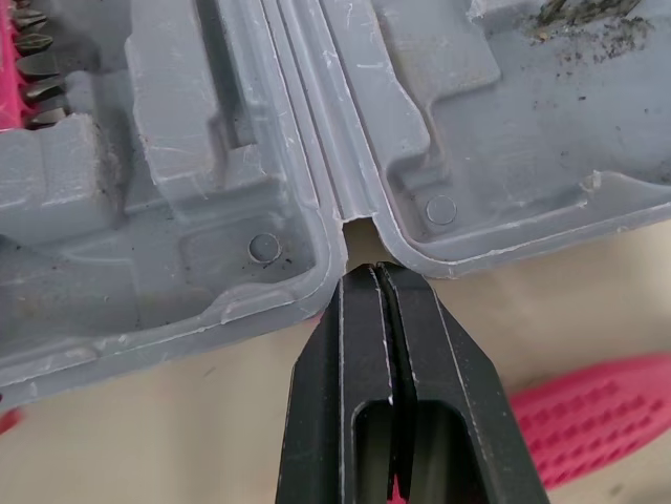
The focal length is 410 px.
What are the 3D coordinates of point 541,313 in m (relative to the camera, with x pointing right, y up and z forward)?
(0.053, -0.016, 0.108)

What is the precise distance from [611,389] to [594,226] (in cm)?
3.9

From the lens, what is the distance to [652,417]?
97 millimetres

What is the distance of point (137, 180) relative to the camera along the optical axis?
4.24 inches

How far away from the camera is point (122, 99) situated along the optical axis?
110mm

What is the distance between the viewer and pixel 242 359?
0.102m

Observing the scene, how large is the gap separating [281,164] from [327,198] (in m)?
0.016

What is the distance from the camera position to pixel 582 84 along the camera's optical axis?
12.0 centimetres

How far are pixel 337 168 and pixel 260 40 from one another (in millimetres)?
40

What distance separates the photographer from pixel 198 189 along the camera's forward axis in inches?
3.97

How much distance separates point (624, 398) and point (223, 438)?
0.317 ft

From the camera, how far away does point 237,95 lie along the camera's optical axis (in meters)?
0.109

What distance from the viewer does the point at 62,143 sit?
0.098m

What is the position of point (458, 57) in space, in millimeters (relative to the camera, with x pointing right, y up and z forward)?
(34, 55, 115)

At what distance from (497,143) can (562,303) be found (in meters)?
0.047

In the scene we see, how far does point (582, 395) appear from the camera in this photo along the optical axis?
0.323ft

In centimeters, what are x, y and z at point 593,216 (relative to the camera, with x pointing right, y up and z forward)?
(6.2, 0.9, 9.9)
